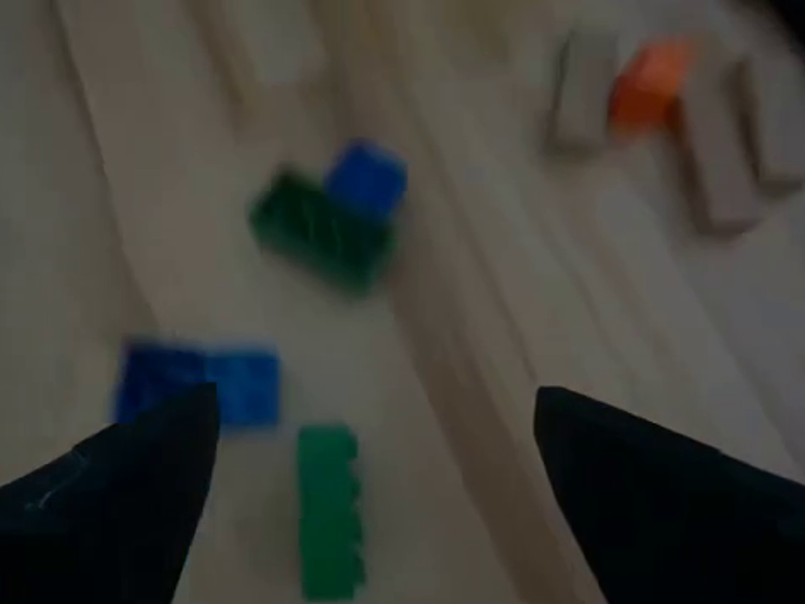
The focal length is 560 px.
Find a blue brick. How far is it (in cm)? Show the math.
Position in the image: (365, 181)
Endpoints: (340, 160), (399, 200)
Apparent span = √((399 − 340)² + (200 − 160)²) = 71 px
True span ≈ 3.5 cm
Depth = focal length × true span ÷ apparent span = 560 × 3.5 ÷ 71 = 27.6 cm
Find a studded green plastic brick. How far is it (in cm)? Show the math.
Position in the image: (335, 239)
Endpoints: (263, 198), (383, 265)
Apparent span = √((383 − 263)² + (265 − 198)²) = 137 px
True span ≈ 6.4 cm
Depth = focal length × true span ÷ apparent span = 560 × 6.4 ÷ 137 = 26.2 cm
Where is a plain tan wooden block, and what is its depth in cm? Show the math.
Position in the image: (589, 60)
Endpoints: (558, 87), (609, 94)
Apparent span = √((609 − 558)² + (94 − 87)²) = 51 px
True span ≈ 2.7 cm
Depth = focal length × true span ÷ apparent span = 560 × 2.7 ÷ 51 = 29.6 cm
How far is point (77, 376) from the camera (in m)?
0.243
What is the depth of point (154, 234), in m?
0.278
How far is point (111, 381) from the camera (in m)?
0.241
